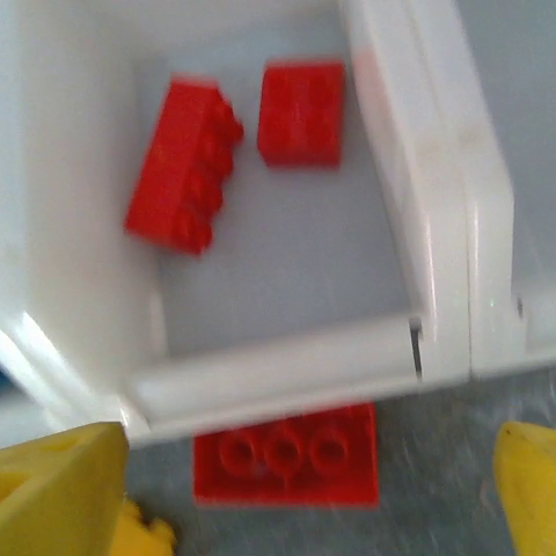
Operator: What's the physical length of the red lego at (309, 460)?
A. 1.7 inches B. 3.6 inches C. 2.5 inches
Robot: C.
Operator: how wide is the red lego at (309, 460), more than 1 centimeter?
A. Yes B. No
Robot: A.
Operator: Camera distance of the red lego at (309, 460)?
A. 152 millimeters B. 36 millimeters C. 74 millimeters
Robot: A.
